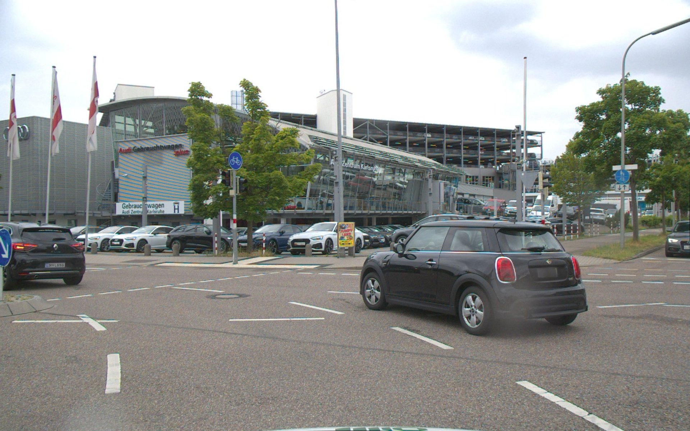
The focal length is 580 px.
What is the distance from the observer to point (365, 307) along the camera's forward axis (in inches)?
383

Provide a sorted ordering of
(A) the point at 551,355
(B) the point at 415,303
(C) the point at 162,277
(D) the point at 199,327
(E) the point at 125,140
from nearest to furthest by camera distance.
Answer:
(A) the point at 551,355 < (D) the point at 199,327 < (B) the point at 415,303 < (C) the point at 162,277 < (E) the point at 125,140

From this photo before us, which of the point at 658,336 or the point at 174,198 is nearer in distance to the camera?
the point at 658,336

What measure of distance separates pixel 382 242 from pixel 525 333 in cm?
3437

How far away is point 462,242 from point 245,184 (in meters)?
14.9

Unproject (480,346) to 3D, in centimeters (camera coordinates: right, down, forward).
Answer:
(150, 147, 669)

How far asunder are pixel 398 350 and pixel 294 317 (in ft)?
8.54

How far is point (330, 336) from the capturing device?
728 cm

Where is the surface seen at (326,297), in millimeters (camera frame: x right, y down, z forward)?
(-458, 1553, 10994)

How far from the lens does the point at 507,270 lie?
697 cm

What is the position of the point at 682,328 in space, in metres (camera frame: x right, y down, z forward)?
(4.38, 1.47, 7.66)

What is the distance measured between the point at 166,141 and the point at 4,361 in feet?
150

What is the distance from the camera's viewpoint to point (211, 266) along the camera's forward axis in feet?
64.7

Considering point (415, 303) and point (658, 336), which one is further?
point (415, 303)

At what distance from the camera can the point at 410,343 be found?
6.80 m

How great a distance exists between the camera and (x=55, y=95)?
2890 centimetres

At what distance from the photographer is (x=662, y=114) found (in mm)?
26236

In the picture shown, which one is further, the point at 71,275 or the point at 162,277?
the point at 162,277

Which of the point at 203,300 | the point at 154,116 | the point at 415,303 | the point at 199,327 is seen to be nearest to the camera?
the point at 199,327

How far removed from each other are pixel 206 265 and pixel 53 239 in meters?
7.92

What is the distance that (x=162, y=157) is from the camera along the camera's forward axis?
165 feet

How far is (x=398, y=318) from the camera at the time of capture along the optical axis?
868 centimetres

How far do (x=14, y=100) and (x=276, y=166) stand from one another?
16222 millimetres
